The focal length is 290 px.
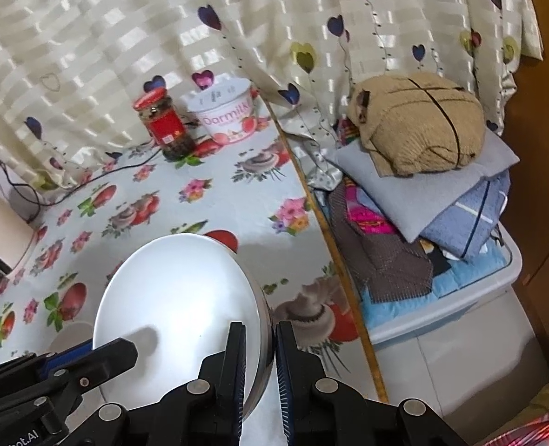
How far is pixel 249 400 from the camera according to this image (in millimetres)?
106

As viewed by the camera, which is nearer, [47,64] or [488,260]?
[47,64]

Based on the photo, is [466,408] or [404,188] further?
[466,408]

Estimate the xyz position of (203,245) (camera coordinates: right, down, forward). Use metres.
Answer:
(-0.038, 0.012, 0.149)

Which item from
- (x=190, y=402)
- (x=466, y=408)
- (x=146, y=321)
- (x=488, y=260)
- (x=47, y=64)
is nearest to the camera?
(x=190, y=402)

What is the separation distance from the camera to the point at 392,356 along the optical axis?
77.2 centimetres

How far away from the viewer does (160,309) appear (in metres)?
0.162

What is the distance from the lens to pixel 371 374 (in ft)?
0.619

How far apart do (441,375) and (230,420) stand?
2.986 feet

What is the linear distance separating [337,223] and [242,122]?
301 mm

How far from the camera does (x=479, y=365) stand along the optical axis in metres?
0.655

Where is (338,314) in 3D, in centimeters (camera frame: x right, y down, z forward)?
(5.6, 7.7, 23.1)

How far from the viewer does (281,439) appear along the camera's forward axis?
17.7cm

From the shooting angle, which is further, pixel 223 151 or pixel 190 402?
pixel 223 151

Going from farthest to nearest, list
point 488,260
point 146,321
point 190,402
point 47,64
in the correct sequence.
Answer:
point 488,260 → point 47,64 → point 146,321 → point 190,402

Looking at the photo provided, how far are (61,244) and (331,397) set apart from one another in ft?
1.946

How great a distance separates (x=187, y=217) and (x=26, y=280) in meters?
0.428

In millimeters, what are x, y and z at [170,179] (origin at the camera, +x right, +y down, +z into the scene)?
(-177, -79, 470)

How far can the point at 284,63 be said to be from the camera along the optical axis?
53.8cm

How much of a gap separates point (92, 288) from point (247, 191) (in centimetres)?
26.6

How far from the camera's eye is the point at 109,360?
12.1 cm

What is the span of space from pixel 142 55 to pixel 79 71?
154mm

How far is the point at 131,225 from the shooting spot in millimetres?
415
